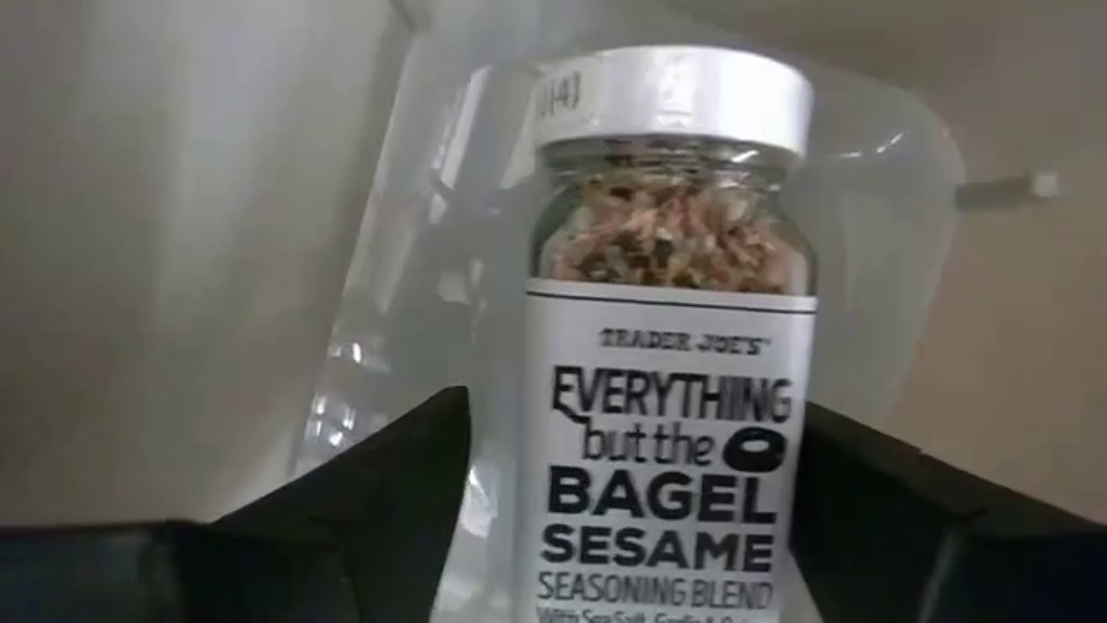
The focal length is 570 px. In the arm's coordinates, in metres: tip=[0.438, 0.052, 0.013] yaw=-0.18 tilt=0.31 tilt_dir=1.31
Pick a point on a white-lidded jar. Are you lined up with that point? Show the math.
White-lidded jar: at (670, 291)
Going straight down, the gripper lands at: (613, 410)
Offset right in the image ≈ 0.005 m
Offset up in the image ≈ 0.023 m
Image right, in the arm's axes = (cos(yaw), sin(yaw)) = (cos(-0.18), sin(-0.18)) = (0.984, -0.179)
Image up, in the arm's axes = (-sin(yaw), cos(yaw)) = (0.179, 0.984)
Move = offset right × image right + offset up × image up = 0.005 × (0.984, -0.179) + 0.023 × (0.179, 0.984) = (0.009, 0.022) m
New position = tip + move = (0.438, 0.052) + (0.009, 0.022) = (0.447, 0.074) m
Distance to move = √(0.009² + 0.022²) = 0.024 m
Lined up (within 0.02 m)? 0.024 ≥ 0.02, so no
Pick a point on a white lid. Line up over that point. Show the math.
White lid: at (659, 89)
Going straight down, the gripper lands at: (613, 410)
Offset right in the image ≈ 0.002 m
Offset up in the image ≈ 0.049 m
Image right, in the arm's axes = (cos(yaw), sin(yaw)) = (cos(-0.18), sin(-0.18)) = (0.984, -0.179)
Image up, in the arm's axes = (-sin(yaw), cos(yaw)) = (0.179, 0.984)
Move = offset right × image right + offset up × image up = 0.002 × (0.984, -0.179) + 0.049 × (0.179, 0.984) = (0.011, 0.048) m
New position = tip + move = (0.438, 0.052) + (0.011, 0.048) = (0.449, 0.100) m
Distance to move = √(0.011² + 0.048²) = 0.049 m
Lined up before the move (within 0.02 m)? 0.049 ≥ 0.02, so no
